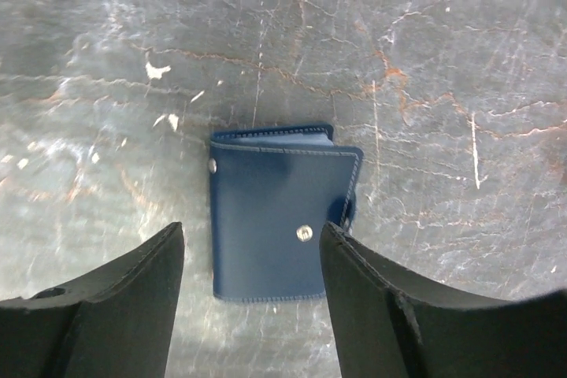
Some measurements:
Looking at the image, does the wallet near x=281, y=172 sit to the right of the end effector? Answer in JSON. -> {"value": true}
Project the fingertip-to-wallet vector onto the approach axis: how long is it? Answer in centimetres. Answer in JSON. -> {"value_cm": 3.8}
